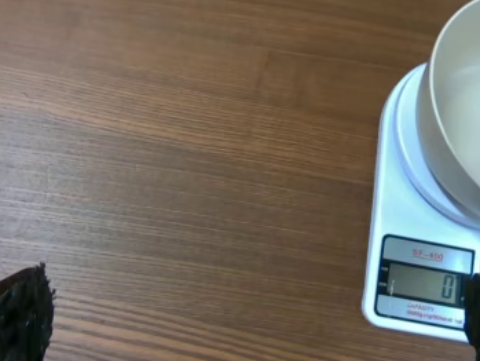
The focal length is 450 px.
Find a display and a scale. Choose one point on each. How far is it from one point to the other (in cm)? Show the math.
Display: pixel (416, 283), depth ≈ 30.8 cm
Scale: pixel (435, 245), depth ≈ 31.5 cm
Gap across the image ≈ 2.9 cm
Depth gap = 31.5 - 30.8 = 0.7 cm
Distance = √(gap across the image² + depth gap²) = √(2.9² + 0.7²) = 3.0 cm
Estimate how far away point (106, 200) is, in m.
0.33
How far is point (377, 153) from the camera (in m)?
0.35
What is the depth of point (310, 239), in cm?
33.0
